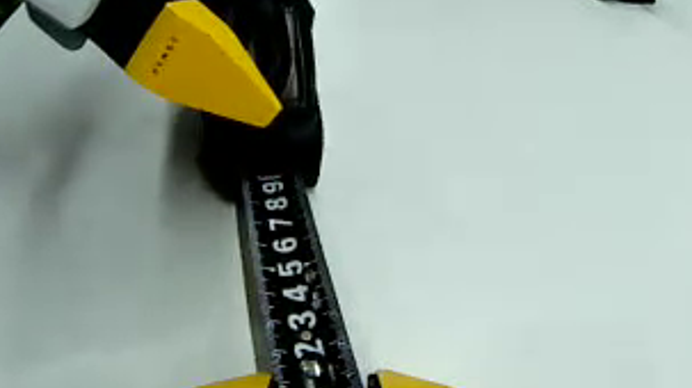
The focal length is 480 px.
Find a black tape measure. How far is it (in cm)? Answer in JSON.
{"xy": [302, 343], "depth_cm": 12.3}
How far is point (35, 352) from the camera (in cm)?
13.4
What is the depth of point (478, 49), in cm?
29.1
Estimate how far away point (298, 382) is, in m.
0.112
